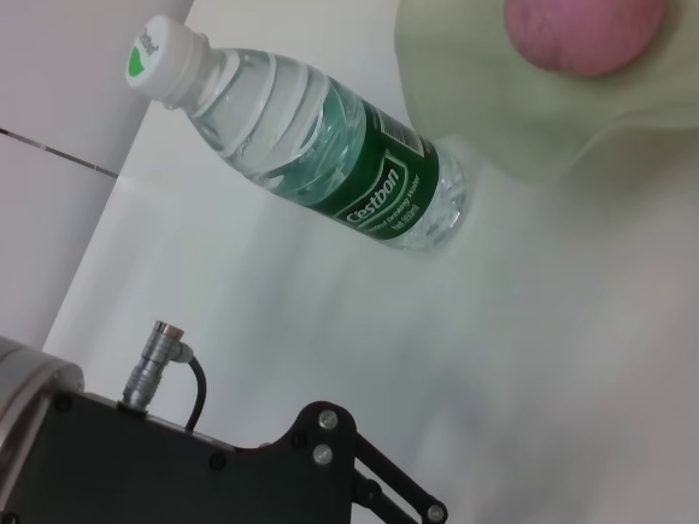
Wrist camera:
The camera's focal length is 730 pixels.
Prompt: how much deeper in the frame is the surface at (46, 231) than the surface at (217, 81)
Measure in cm. No need to be exact. Answer in JSON.
Response: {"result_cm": 43}

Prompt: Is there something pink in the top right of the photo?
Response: Yes, there is a rounded pink object in the top right.

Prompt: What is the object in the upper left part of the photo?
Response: It is a clear plastic water bottle with a green label and a white cap.

Prompt: Which one's nearer, the plate at (480, 118) or the surface at (381, 64)? Answer in JSON.
Response: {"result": "plate at (480, 118)"}

Prompt: At what distance from the camera does the surface at (224, 57) appear in cm? No need to be exact. Answer in JSON.
Response: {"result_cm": 30}

Prompt: Tell me if the surface at (392, 213) is nearer to the camera than 20 cm. Answer in JSON.
Response: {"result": false}

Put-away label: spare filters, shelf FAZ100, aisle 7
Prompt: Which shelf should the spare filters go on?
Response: Shelf FAZ100

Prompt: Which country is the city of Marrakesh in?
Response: Marrakesh is in Morocco.

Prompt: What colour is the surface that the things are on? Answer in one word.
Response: White

